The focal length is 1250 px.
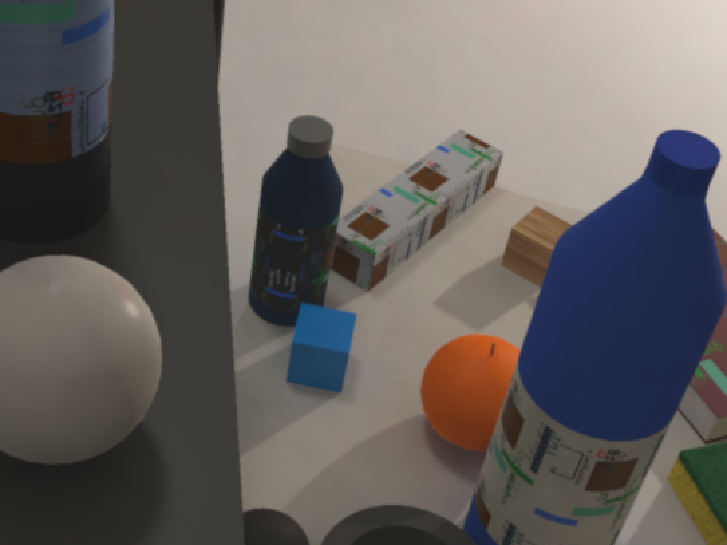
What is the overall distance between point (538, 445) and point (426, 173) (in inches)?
14.42

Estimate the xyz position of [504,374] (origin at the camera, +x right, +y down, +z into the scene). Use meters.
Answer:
(0.089, 0.064, 0.800)

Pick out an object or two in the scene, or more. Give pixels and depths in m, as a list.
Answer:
- box (413,209): 0.961 m
- bottle (600,378): 0.627 m
- block (320,347): 0.835 m
- ball (55,359): 0.369 m

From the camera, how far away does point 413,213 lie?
95.7cm

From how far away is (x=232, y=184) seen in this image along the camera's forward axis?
3.322 ft

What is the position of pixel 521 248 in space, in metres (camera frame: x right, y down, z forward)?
(0.121, -0.019, 0.965)

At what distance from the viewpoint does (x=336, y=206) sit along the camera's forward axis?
84.3 centimetres

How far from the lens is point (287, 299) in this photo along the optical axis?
0.882 metres

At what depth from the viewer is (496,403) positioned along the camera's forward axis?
2.606ft

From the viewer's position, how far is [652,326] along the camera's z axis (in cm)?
60.2

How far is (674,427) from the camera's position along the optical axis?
885mm

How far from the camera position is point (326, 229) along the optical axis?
0.848m

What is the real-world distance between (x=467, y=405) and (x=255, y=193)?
0.300 m
